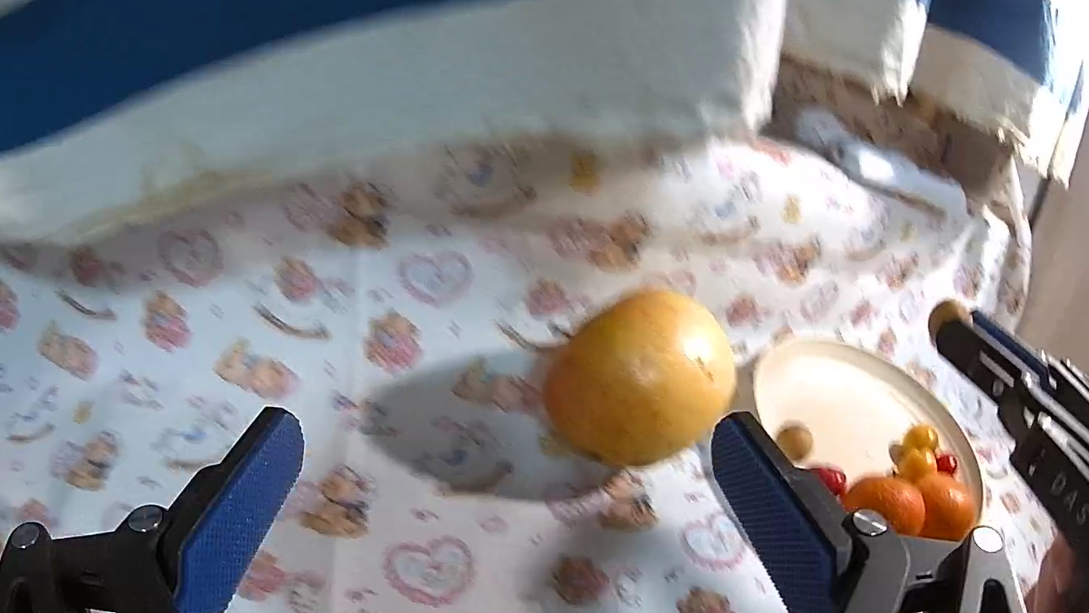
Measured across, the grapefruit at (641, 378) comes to 9.1 centimeters.
